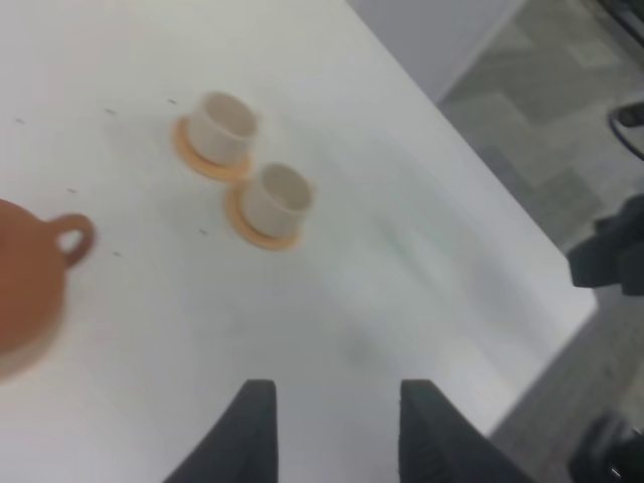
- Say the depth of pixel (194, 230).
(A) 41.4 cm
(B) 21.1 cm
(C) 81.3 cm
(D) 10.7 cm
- (A) 41.4 cm
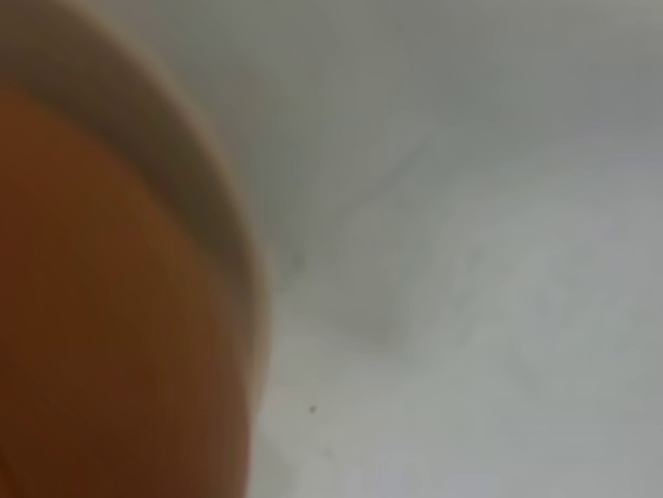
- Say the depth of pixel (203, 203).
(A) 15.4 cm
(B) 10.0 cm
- (A) 15.4 cm
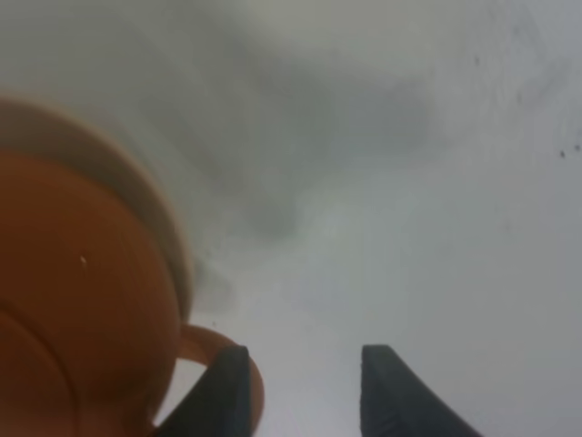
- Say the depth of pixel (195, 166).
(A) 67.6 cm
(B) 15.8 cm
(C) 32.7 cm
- (B) 15.8 cm
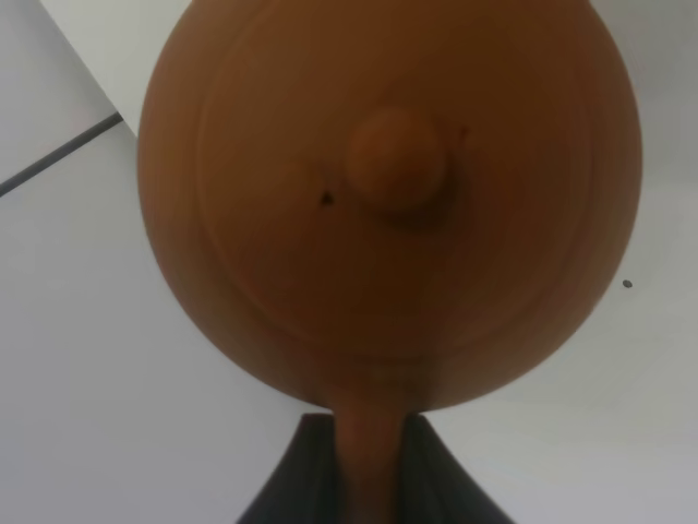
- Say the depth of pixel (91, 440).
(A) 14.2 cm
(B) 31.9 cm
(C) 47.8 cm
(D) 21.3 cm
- (B) 31.9 cm
